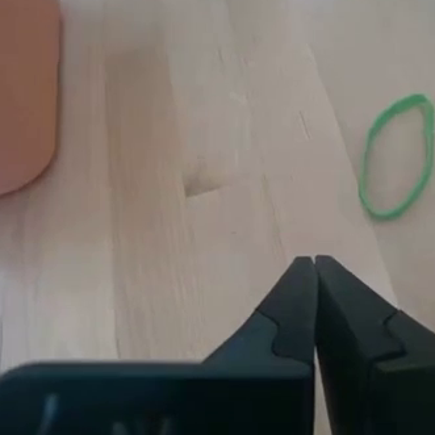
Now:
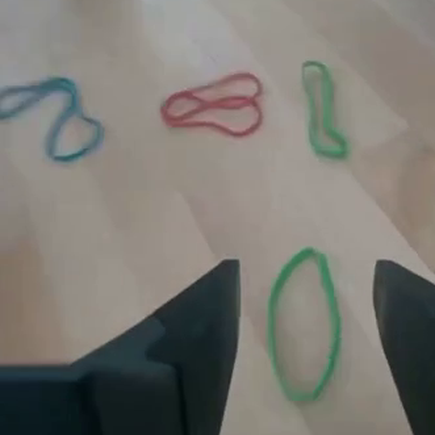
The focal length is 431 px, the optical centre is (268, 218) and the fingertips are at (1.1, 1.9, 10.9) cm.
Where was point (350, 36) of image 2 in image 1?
out of view
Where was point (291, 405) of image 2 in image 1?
[365, 219]
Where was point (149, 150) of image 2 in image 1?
out of view
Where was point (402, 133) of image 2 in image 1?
out of view
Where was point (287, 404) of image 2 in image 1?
[362, 216]
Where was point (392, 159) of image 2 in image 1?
out of view
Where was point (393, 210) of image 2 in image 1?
out of view
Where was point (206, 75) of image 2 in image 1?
out of view
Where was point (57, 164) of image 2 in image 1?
out of view
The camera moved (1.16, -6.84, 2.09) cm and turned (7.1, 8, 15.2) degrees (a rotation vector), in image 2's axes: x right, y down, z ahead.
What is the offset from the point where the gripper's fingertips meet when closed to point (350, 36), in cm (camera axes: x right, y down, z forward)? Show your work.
Match in image 1: out of view, so can't triangulate
Depth ≈ 30.4 cm
Right of the camera = (x - centre x) × depth / focal length = (350 - 268) × 30.4 / 431 = 5.8 cm
Down from the camera = (y - centre y) × depth / focal length = (36 - 218) × 30.4 / 431 = -12.8 cm
Offset = (right, down, depth) - fingertips = (5.8, -12.8, 30.4) - (1.1, 1.9, 10.9) = (4.7, -14.7, 19.5) cm
Between the fingers? no
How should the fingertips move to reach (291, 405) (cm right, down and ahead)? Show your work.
Match in image 1: (365, 219)
Lens distortion: small
With the camera's turn undone = (365, 219) rotated by (-7.1, -8, -15.2) degrees = (308, 254)
Parallax in y = 254 - 405 = -151 px
Pixels from centre = 254 - 218 = 36 px
Depth = (focal length × move down - pixels from centre × move ahead) / parallax = (431 × (-6.84) - 36 × 2.09) / (-151) = (-2948.04 - 75.24) / (-151) = -3023.28 / (-151) = 20.0 cm
Right of the camera = (x - centre x) × depth / focal length = (291 - 268) × 20.0 / 431 = 1.1 cm
Down from the camera = (y - centre y) × depth / focal length = (405 - 218) × 20.0 / 431 = 8.7 cm
Offset = (right, down, depth) - fingertips = (1.1, 8.7, 20.0) - (1.1, 1.9, 10.9) = (0.0, 6.8, 9.1) cm
Between the fingers? no
